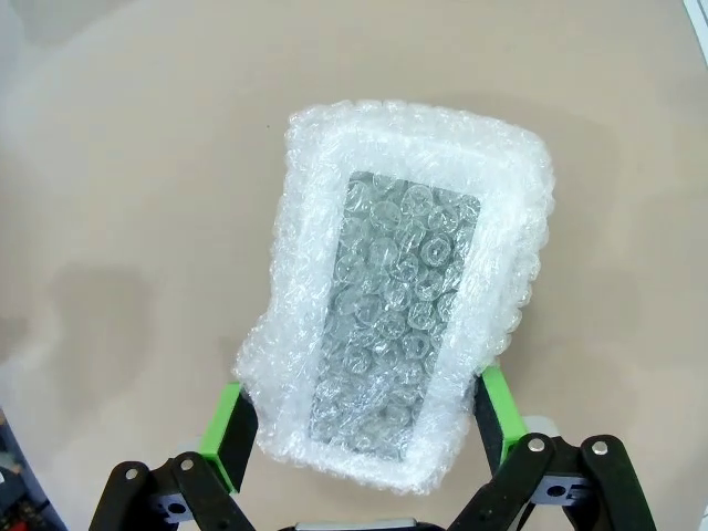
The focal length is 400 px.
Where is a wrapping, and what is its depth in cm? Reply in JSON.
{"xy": [412, 229], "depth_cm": 12.0}
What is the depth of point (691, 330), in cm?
17.5
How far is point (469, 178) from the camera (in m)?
0.111
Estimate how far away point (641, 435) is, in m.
0.189
